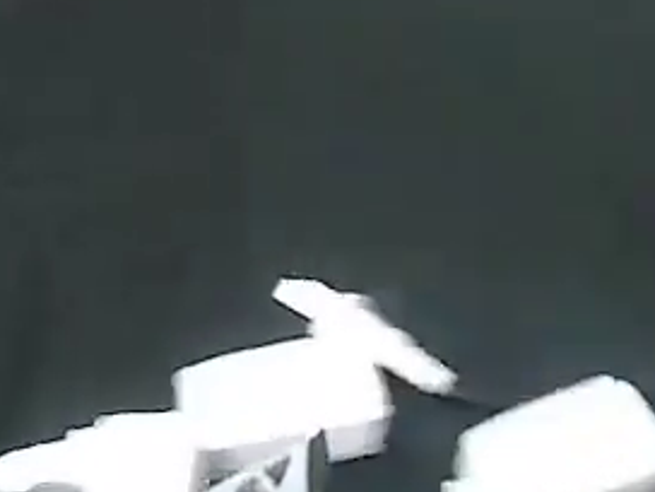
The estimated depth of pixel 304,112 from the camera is 39.9 cm.
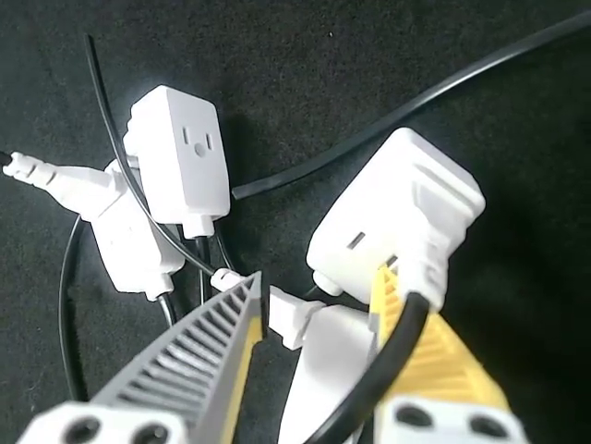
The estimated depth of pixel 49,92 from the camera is 24.8 cm.
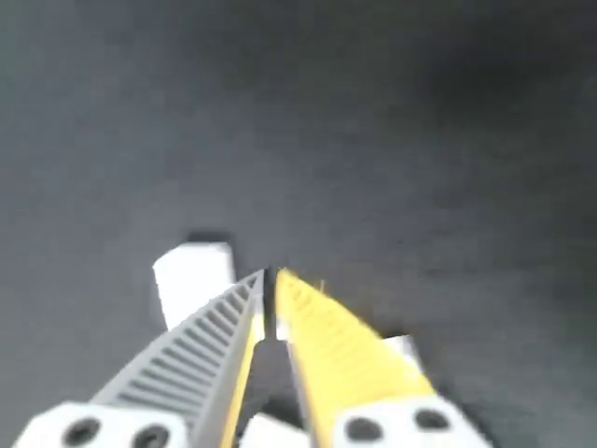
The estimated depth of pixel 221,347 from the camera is 9.5 cm.
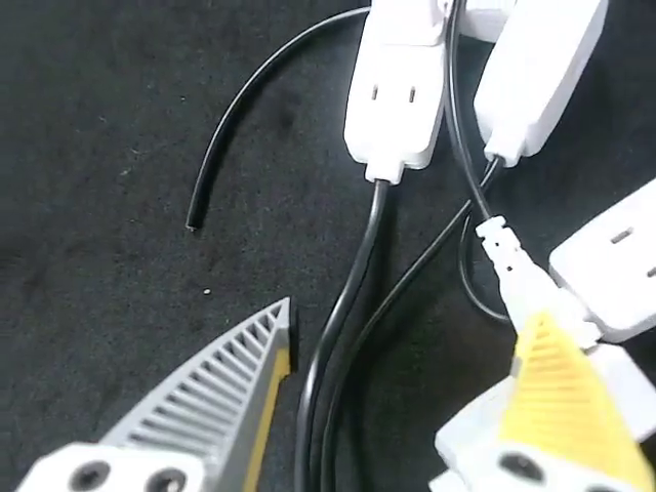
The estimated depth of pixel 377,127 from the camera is 15.0 cm.
